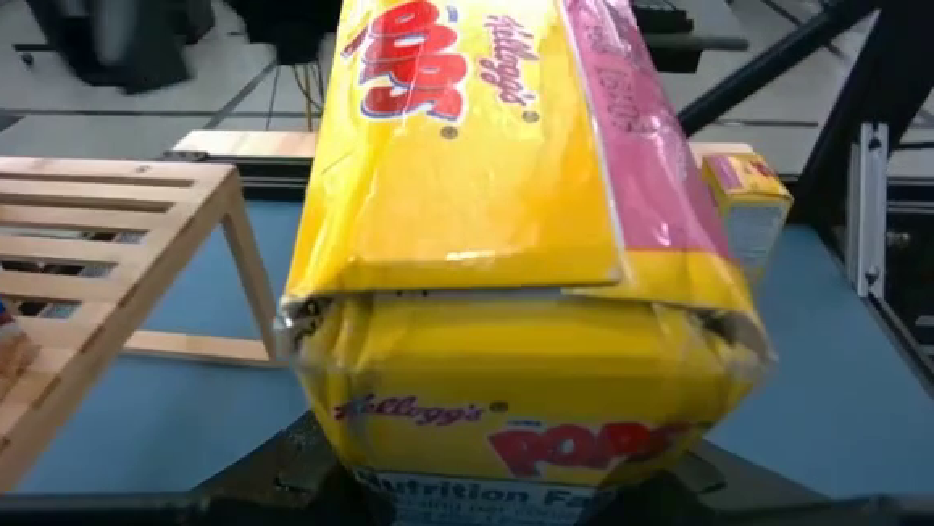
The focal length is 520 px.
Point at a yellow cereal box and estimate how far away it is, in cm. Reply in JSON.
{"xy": [523, 307], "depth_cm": 5.0}
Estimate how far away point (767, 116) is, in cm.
263.2
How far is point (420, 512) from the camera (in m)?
0.07
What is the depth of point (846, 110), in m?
0.46
